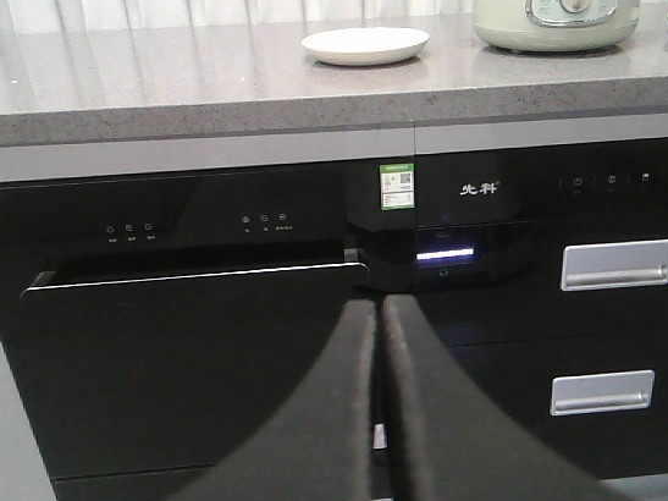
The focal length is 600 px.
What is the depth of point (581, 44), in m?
0.861
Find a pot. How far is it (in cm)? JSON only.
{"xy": [546, 4], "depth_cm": 83.3}
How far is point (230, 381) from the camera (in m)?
0.831
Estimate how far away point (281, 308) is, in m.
0.843
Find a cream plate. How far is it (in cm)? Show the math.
Pixel: (397, 42)
Edges: (304, 46), (423, 46)
Size in pixels = 423 - 304 = 119 px
Real size: about 17.8 cm
Depth = focal length * real size / size in pixels = 600 * 17.8 / 119 = 89.7 cm
